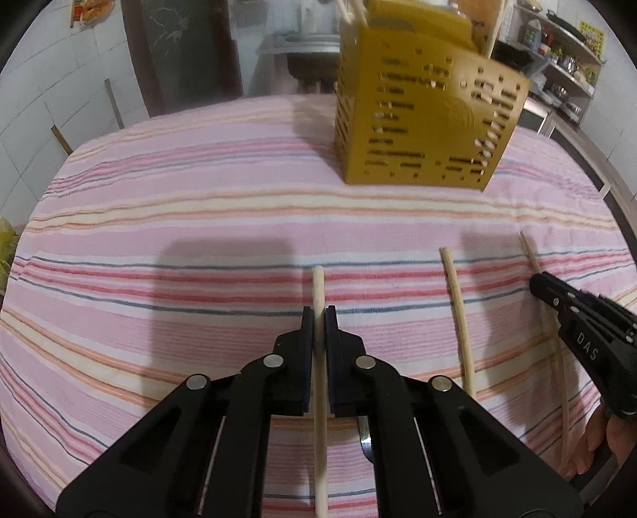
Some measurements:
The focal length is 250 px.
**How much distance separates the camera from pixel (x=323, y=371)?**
10.8 cm

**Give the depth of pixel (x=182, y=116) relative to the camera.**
27.2 cm

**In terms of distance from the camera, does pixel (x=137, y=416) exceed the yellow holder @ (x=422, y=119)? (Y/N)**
N

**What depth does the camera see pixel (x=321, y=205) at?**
18.2 cm

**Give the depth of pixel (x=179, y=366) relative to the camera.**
11.5 cm

